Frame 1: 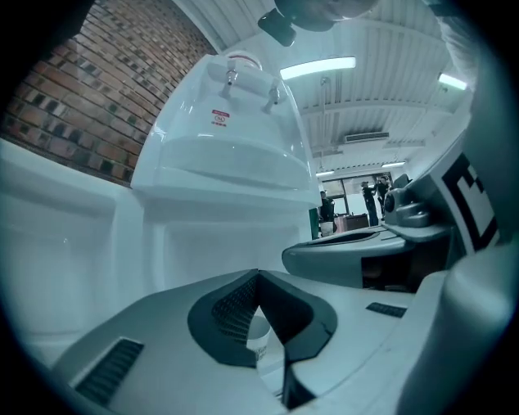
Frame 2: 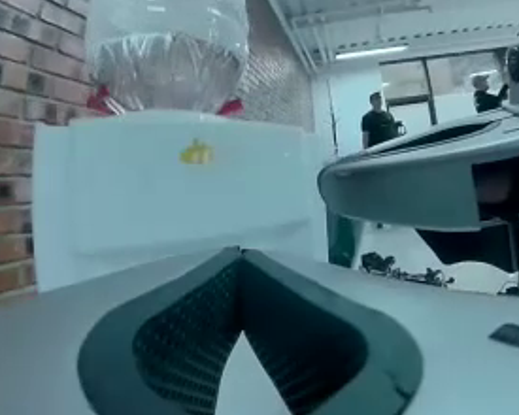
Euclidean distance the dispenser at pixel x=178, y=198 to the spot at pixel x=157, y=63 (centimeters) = 15.2
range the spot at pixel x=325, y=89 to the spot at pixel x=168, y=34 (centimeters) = 437.5
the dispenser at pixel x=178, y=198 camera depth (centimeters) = 23.3
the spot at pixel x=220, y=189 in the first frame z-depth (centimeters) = 12.9
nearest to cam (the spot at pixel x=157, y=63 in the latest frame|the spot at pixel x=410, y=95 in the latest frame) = spot at pixel x=157, y=63 in the latest frame
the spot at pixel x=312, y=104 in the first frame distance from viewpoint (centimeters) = 197.1
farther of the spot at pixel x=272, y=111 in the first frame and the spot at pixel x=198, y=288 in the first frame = spot at pixel x=272, y=111 in the first frame
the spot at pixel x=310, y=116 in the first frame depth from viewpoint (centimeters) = 213.5
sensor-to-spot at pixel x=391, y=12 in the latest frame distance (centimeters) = 279.7
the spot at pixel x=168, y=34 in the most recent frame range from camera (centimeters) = 25.0
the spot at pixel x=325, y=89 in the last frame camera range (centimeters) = 414.3
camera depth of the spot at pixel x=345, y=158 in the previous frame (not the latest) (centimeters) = 362.9
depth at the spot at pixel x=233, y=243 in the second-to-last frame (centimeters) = 16.8
